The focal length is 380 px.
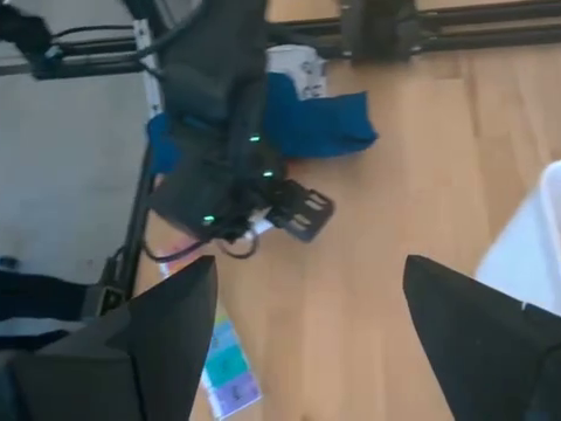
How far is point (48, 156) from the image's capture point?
168.6cm

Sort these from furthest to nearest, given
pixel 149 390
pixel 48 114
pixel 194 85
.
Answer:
pixel 48 114
pixel 194 85
pixel 149 390

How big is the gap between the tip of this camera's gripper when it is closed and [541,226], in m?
0.265

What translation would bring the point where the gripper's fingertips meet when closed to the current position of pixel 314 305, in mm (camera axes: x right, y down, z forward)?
(34, 102, 371)

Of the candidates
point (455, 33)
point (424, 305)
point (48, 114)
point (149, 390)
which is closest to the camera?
point (149, 390)

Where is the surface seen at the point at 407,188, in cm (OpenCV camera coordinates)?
(17.5, -3.0, 52.6)

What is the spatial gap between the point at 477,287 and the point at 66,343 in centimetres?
8.0

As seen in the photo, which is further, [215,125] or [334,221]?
[334,221]

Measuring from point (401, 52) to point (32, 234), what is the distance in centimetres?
156.8

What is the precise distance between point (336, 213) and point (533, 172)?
27.0 cm

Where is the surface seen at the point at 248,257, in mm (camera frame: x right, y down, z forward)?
(-44, 64, 515)

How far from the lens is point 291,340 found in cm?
46.8

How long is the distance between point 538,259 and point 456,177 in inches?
9.31

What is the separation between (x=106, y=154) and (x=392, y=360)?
5.078 feet

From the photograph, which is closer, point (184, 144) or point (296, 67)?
point (184, 144)

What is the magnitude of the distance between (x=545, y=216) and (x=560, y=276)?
4.4cm

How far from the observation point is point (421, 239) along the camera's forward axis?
0.495 metres

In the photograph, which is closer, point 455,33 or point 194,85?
point 194,85

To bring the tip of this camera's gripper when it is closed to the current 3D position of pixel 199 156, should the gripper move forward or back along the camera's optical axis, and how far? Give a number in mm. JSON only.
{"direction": "forward", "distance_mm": 217}

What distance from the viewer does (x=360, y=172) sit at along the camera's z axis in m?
0.546

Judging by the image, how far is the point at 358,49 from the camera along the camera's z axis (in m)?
0.610

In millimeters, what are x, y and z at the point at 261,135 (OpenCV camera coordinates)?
(-16, -63, 317)

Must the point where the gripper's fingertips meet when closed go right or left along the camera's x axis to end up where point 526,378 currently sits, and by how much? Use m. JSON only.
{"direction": "right", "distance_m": 0.031}

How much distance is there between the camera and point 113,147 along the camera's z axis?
5.406 feet

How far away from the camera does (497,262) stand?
398mm

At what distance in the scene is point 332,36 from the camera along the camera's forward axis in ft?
2.083

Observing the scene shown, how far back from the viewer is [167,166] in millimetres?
551
